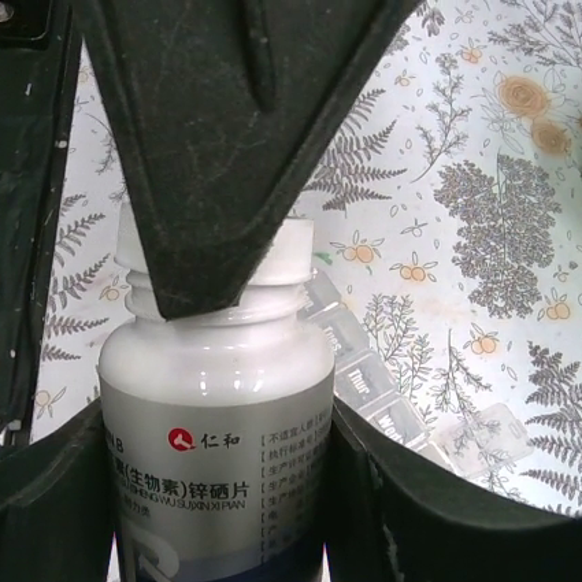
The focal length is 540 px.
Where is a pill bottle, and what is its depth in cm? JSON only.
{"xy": [218, 397], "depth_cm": 9.4}
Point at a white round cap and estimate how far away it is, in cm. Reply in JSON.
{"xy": [285, 266], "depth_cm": 9.7}
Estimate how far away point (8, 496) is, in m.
0.08
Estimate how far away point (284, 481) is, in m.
0.10
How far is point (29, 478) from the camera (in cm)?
8.6
